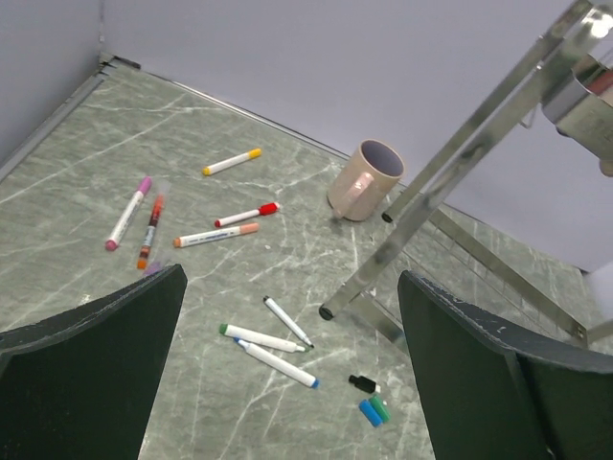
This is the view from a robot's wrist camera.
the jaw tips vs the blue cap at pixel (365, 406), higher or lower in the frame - Higher.
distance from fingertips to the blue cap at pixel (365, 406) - 36.1 cm.
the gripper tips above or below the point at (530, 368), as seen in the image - Above.
